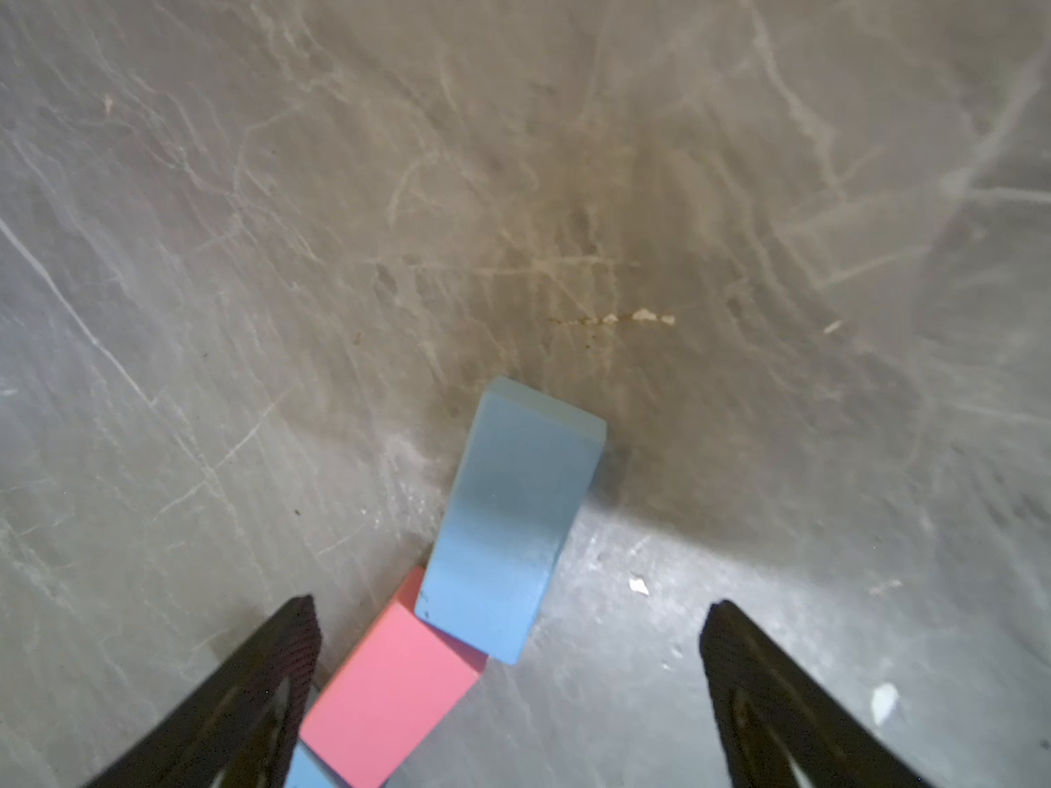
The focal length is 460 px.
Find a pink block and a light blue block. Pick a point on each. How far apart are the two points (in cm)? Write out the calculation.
Pink block: pixel (387, 701), depth: about 12.6 cm
Light blue block: pixel (512, 516), depth: about 10.6 cm
Offset in the image plane: about 6.4 cm
Depth offset = 12.6 - 10.6 = 2.0 cm
Straight-line distance = sqrt(offset in the image plane^2 + depth offset^2) = sqrt(6.4^2 + 2.0^2) = 6.7 cm
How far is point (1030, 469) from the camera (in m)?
0.094
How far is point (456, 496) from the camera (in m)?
0.109
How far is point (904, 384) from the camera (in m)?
0.096
